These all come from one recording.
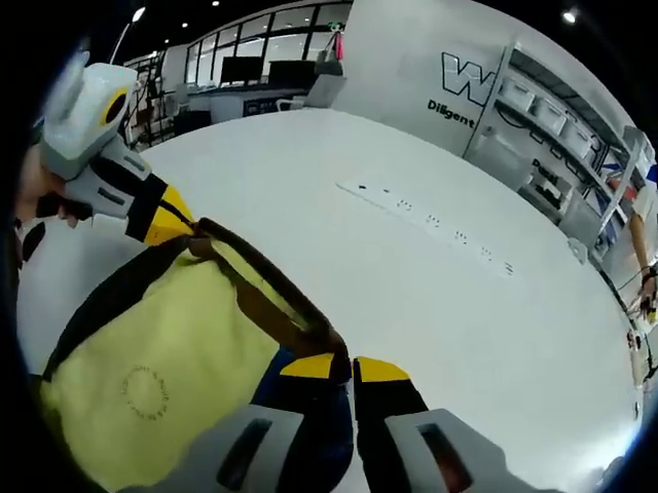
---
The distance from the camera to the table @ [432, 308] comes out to 161 mm.
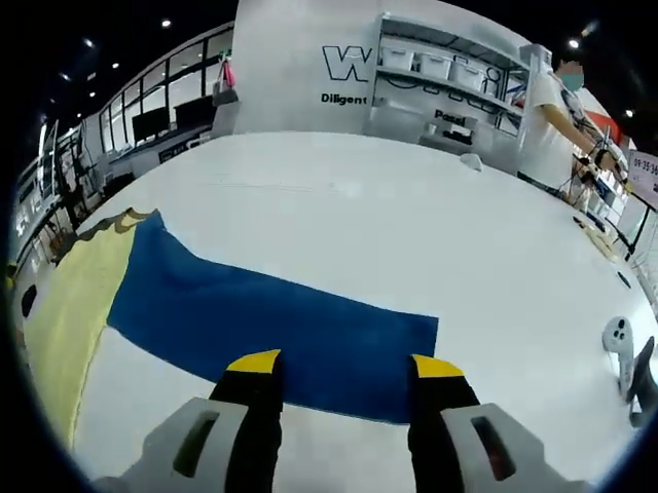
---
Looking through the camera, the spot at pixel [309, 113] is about 2090 mm away.
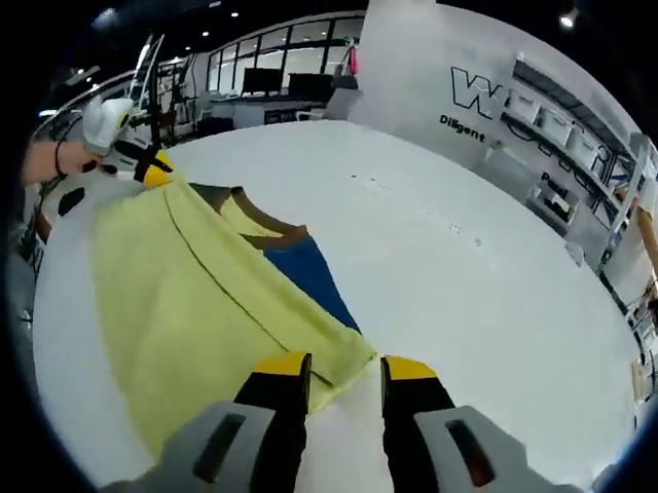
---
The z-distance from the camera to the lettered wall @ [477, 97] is 1471 mm.
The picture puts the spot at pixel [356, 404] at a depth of 112 mm.
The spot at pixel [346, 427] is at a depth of 99 mm.
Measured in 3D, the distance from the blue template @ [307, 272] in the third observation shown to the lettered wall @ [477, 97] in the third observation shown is 2590 mm.
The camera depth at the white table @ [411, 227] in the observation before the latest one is 275 mm.
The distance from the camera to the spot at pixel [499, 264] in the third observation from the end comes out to 228 mm.
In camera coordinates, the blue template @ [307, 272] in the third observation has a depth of 173 mm.
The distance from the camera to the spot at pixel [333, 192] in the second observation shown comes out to 335 mm.
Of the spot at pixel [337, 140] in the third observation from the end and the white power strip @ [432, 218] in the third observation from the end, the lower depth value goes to the white power strip @ [432, 218] in the third observation from the end.
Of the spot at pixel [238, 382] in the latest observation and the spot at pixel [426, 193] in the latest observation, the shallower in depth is the spot at pixel [238, 382] in the latest observation.
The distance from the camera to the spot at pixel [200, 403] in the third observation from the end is 79 mm.
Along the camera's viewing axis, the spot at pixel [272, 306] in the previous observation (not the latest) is 162 mm out.
